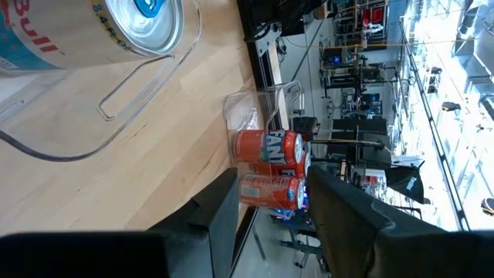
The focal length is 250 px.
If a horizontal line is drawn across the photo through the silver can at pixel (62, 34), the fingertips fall below it.
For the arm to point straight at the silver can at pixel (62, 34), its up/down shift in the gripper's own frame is 2.4 in up.
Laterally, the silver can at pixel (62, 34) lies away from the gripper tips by 4.0 in left.
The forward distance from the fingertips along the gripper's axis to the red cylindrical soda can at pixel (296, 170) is 13.1 in.
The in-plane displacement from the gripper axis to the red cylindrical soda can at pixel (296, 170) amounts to 3.3 in right and 6.6 in down.
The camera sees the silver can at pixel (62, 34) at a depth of 4.9 in.
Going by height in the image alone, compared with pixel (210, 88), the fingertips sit lower.
